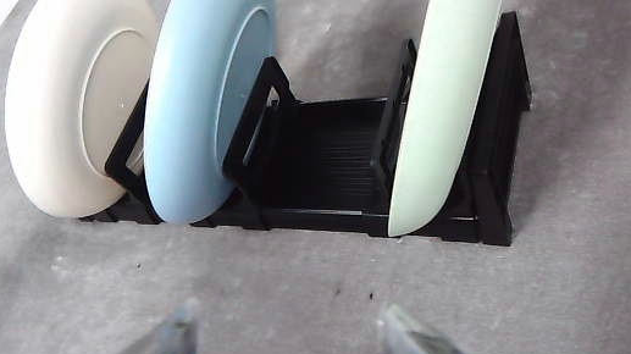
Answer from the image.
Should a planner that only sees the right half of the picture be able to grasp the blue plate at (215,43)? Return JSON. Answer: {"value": "no"}
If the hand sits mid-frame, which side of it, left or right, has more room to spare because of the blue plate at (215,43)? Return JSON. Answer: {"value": "right"}
